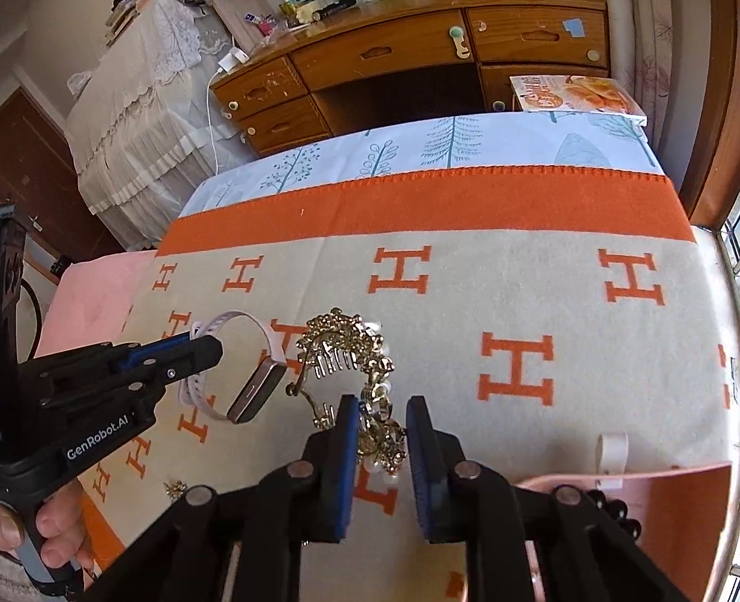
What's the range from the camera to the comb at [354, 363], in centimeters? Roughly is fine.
The comb at [354, 363] sits about 14 centimeters away.
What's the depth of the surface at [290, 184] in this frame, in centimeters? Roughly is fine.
Somewhere near 39 centimeters.
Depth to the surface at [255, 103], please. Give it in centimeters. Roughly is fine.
Maybe 92 centimeters.
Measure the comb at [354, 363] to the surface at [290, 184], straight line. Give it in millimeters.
Around 312 millimeters.
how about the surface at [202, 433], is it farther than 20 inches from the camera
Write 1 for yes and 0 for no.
0
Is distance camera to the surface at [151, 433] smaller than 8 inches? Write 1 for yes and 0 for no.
0
